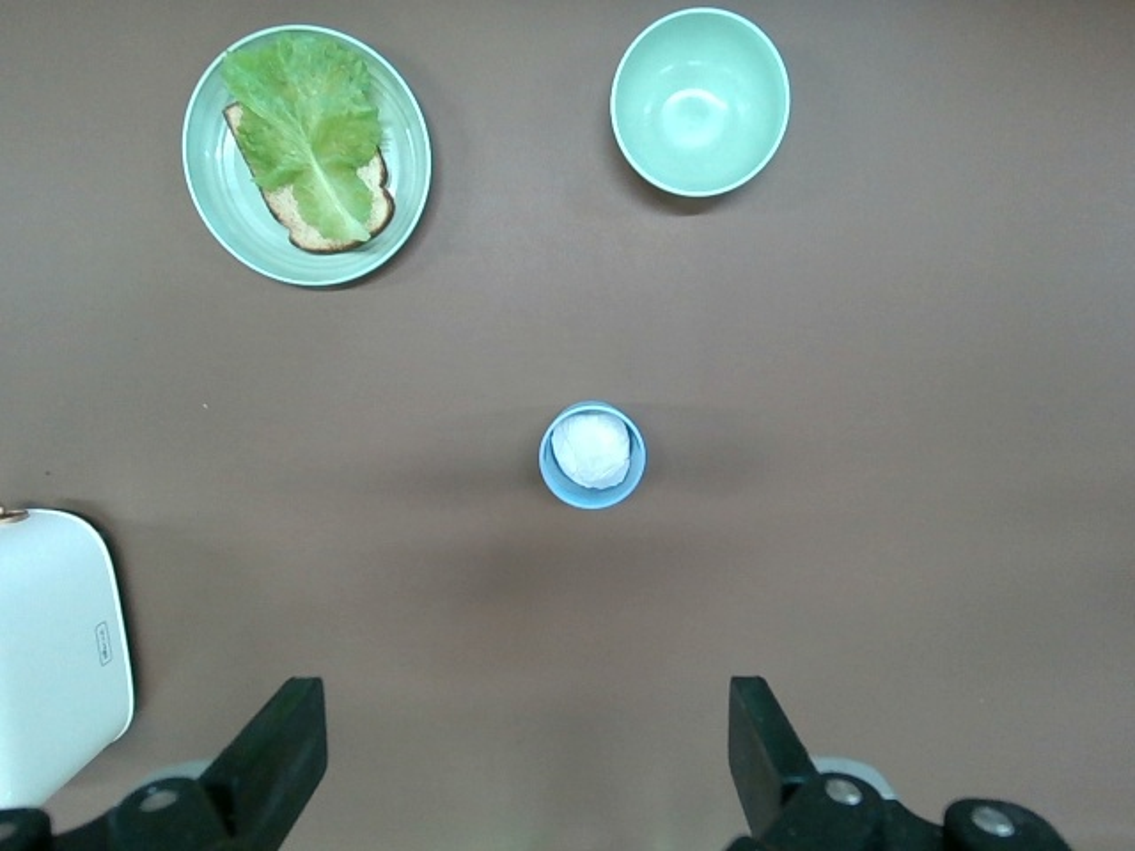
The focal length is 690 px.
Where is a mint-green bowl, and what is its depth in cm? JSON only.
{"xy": [699, 93], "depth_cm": 55.0}
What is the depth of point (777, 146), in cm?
51.7
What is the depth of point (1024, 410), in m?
0.609
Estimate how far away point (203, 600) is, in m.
0.642
